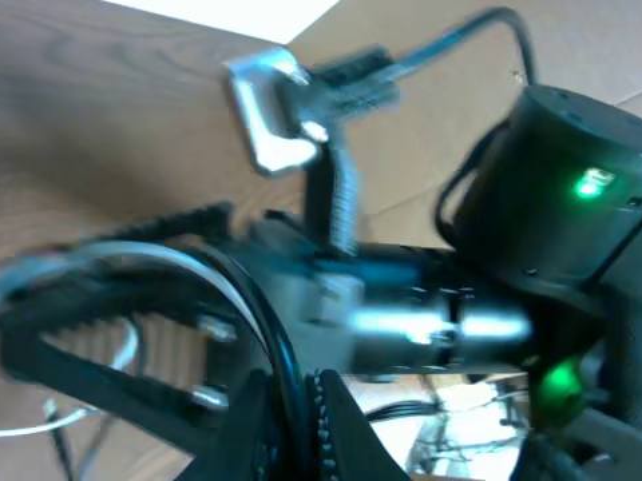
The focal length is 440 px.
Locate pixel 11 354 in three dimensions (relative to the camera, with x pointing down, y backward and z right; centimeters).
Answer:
(3.2, -11.5, -8.6)

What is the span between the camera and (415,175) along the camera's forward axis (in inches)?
34.59

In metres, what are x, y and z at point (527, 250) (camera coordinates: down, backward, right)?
(0.003, -0.153, 0.071)

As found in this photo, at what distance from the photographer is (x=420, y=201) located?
2.912 ft

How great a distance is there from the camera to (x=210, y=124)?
63.2 centimetres

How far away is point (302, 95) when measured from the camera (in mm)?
144

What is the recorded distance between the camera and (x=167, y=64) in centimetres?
60.1

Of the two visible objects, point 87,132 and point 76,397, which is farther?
point 87,132

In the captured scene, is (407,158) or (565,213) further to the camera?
(407,158)

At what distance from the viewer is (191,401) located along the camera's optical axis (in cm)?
13.1

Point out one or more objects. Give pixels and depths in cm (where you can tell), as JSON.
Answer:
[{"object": "green light", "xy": [587, 191], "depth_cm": 13.6}, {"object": "black cable", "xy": [266, 333]}]

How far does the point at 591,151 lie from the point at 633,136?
0.023 metres

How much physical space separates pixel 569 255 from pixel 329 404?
4.45 inches

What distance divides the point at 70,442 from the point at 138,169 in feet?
0.965

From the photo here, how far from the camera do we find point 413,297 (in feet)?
0.541

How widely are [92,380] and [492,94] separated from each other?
0.808 metres

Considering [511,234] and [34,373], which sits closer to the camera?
[34,373]

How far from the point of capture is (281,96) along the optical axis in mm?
142
